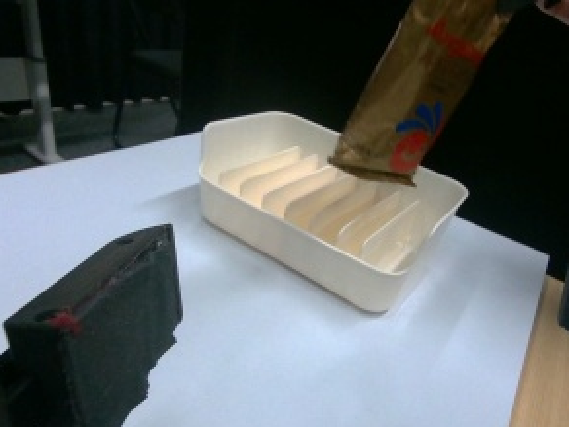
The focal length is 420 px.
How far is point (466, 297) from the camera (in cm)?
41.2
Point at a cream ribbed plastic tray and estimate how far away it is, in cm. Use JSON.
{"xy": [349, 229], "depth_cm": 35.4}
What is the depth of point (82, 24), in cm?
193.6
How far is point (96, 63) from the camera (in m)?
2.067
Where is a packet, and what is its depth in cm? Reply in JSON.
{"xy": [451, 30], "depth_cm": 26.8}
